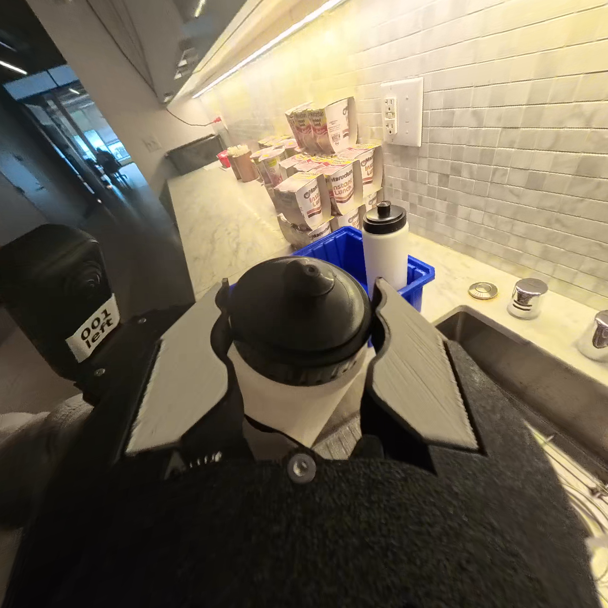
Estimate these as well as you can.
Question: Along the camera's depth axis, how much farther is pixel [35, 39] than pixel [174, 231]?
Answer: 77 centimetres.

Question: From the camera's point of view, which is nearer: pixel [530, 416] or pixel [92, 327]?
Answer: Pixel [92, 327].

Question: How much depth separates pixel [459, 597] from pixel [300, 75]?
Answer: 75 centimetres.

Question: In this picture, how far from the camera is pixel [530, 484]?
Answer: 5 centimetres.

Question: What's the length of the vector from pixel [174, 231] to pixel [530, 484]?
Answer: 434 centimetres.

Question: What is the Euclidean distance between pixel [92, 327] and pixel [530, 416]?
Answer: 66 centimetres.

